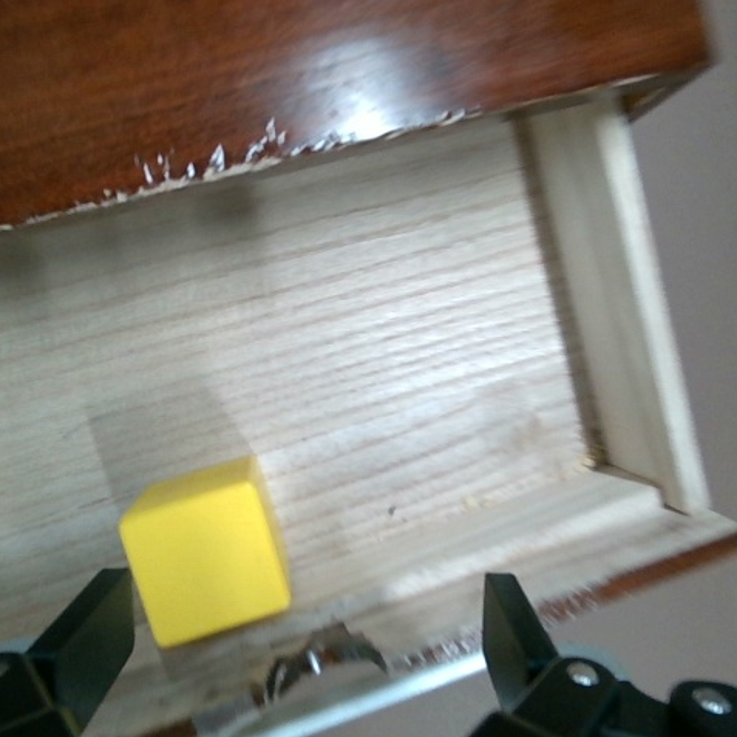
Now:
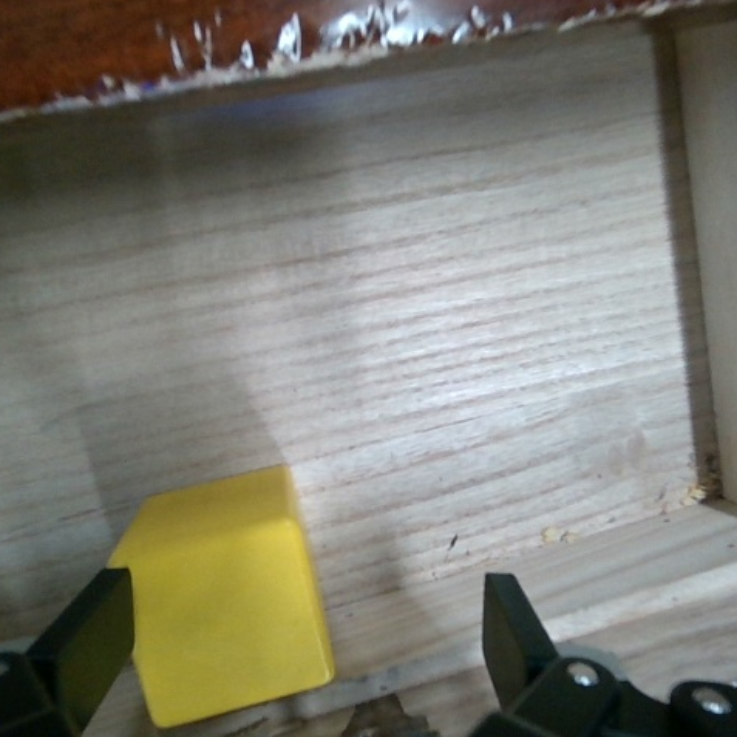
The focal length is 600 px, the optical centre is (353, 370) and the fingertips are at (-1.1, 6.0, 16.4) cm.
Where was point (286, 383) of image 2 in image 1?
[249, 392]
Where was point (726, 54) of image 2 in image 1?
[556, 127]
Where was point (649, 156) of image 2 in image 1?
[517, 201]
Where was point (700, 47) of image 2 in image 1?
[540, 122]
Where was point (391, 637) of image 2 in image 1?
[339, 582]
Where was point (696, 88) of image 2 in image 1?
[544, 150]
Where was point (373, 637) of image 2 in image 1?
[326, 584]
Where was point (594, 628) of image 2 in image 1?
[495, 563]
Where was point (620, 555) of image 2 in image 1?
[521, 510]
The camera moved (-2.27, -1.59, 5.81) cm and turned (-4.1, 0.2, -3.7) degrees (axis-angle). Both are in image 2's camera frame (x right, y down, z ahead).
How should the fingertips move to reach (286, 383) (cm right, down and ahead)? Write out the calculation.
Match in image 1: (249, 392)
Lens distortion: small
With the camera's turn undone = (249, 392) rotated by (4.1, -0.2, 3.7) degrees = (247, 342)
Parallax in y = 342 − 383 = -41 px
Pixels from centre = 342 − 370 = -28 px
Depth = (focal length × move down − pixels from centre × move ahead) / parallax = (600 × (-1.59) − (-28) × 5.81) / (-41) = (-954 − (-162.68)) / (-41) = -791.32 / (-41) = 19.3 cm
Right of the camera = (x − centre x) × depth / focal length = (286 − 353) × 19.3 / 600 = -2.2 cm
Down from the camera = (y − centre y) × depth / focal length = (383 − 370) × 19.3 / 600 = 0.4 cm
From the fingertips = (right, down, depth) − fingertips = (-2.2, 0.4, 19.3) − (-1.1, 6.0, 16.4) = (-1.1, -5.6, 2.9) cm
Between the fingers? no
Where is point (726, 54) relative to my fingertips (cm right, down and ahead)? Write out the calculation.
Match in image 1: (556, 127)
Lens distortion: small
With the camera's turn undone = (556, 127) rotated by (4.1, -0.2, 3.7) degrees = (577, 90)
Parallax in x = 577 − 726 = -149 px
Pixels from centre = 577 − 353 = 224 px
Depth = (focal length × move right − pixels from centre × move ahead) / parallax = (600 × (-2.27) − 224 × 5.81) / (-149) = (-1362 − 1301.44) / (-149) = -2663.44 / (-149) = 17.9 cm
Right of the camera ≈ 11.3 cm
Down from the camera ≈ -9.5 cm
From the fingertips = (right, down, depth) − fingertips = (11.3, -9.5, 17.9) − (-1.1, 6.0, 16.4) = (12.4, -15.5, 1.5) cm
Between the fingers? no
